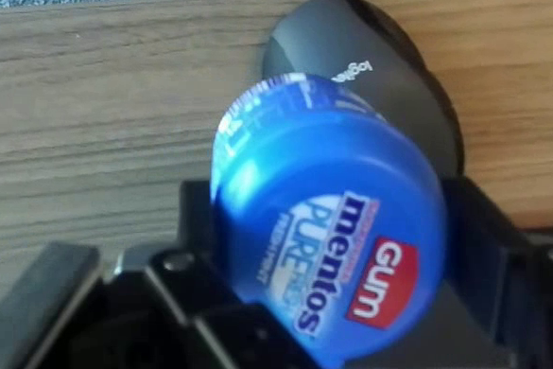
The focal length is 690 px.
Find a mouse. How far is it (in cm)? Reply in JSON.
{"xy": [327, 36], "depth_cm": 28.2}
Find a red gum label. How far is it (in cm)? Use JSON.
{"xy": [385, 284], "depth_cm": 15.1}
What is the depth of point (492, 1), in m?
0.305
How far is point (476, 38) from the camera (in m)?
0.308
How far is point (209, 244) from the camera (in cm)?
13.1
